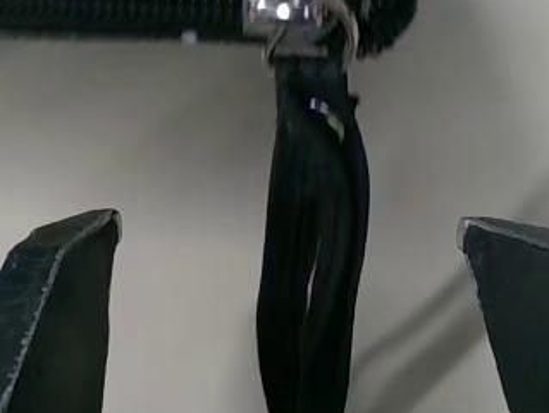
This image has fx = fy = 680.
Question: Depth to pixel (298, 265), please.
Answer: It's 9.8cm away.

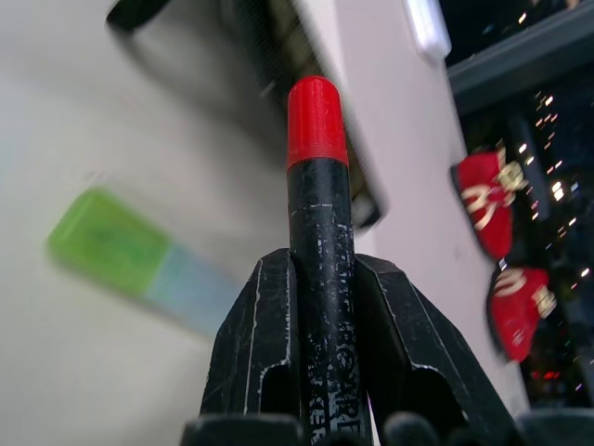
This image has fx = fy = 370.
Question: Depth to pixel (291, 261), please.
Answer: It's 9.1cm away.

